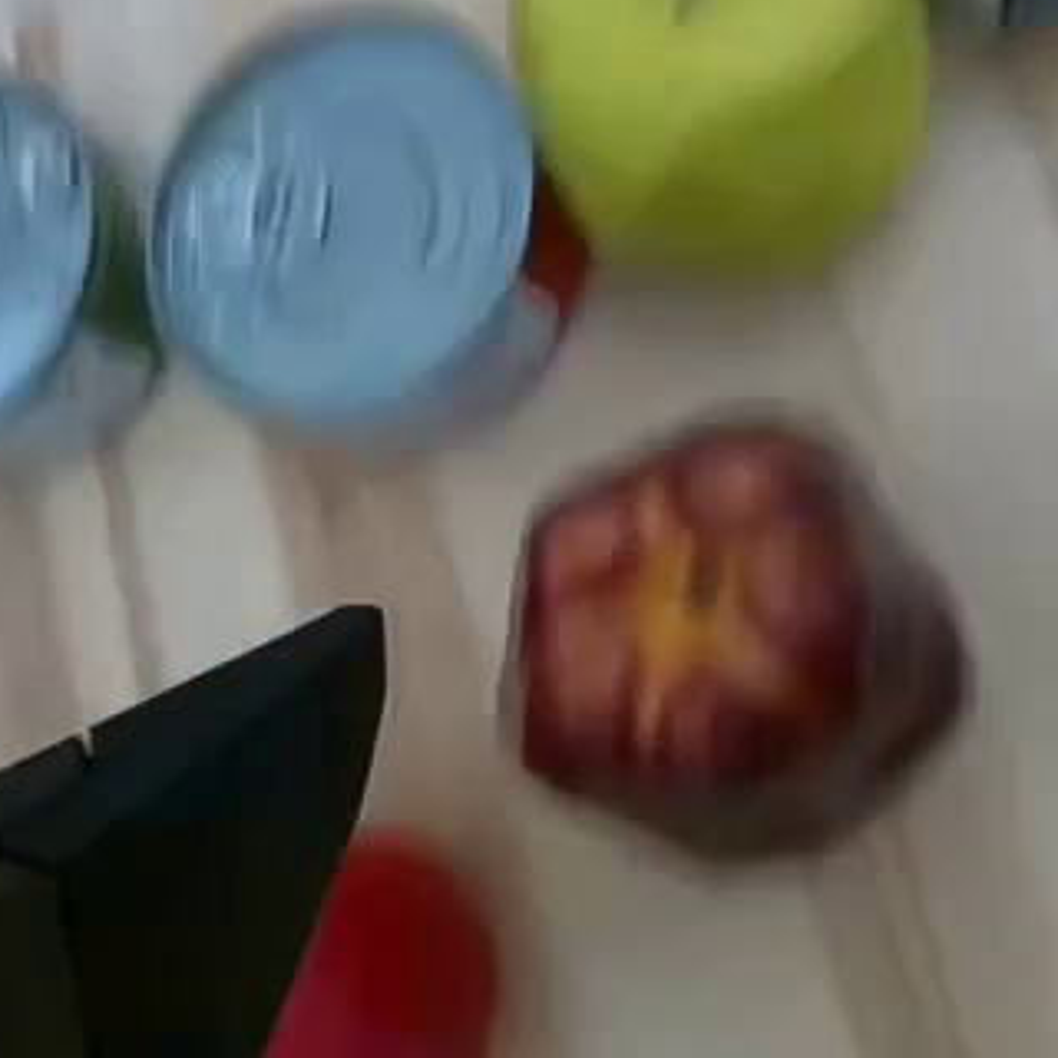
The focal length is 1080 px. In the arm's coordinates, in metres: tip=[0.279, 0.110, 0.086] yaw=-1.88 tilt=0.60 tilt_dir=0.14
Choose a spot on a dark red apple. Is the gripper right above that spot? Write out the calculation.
Dark red apple: at (722, 636)
Going straight down, the gripper lands at: (807, 652)
Gap right in the image: about -0.010 m
Gap up in the image: about 0.002 m
Image right, in the arm's axes = (cos(yaw), sin(yaw)) = (cos(-1.88), sin(-1.88)) = (-0.304, -0.953)
Image up, in the arm's axes = (-sin(yaw), cos(yaw)) = (0.953, -0.304)
Move = gap right * image right + gap up * image up = -0.010 * (-0.304, -0.953) + 0.002 * (0.953, -0.304) = (0.005, 0.009) m
New position = tip + move = (0.279, 0.110) + (0.005, 0.009) = (0.284, 0.119) m
Length of the move = sqrt(0.005^2 + 0.009^2) = 0.010 m
Lined up (within 0.02 m)? 0.010 < 0.02, so yes
